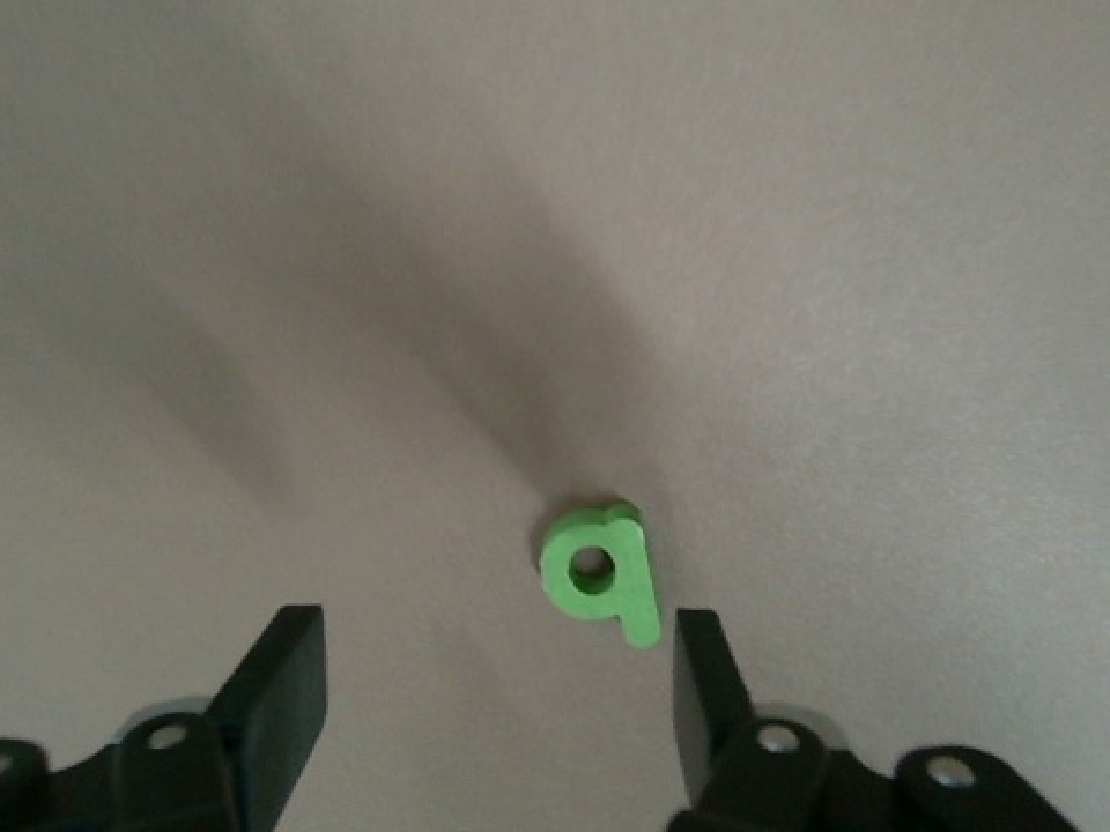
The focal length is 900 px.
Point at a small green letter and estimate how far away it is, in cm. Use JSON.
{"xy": [616, 588], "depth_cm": 20.0}
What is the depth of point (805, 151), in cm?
18.1
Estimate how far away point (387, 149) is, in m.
0.184
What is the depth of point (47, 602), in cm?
21.2
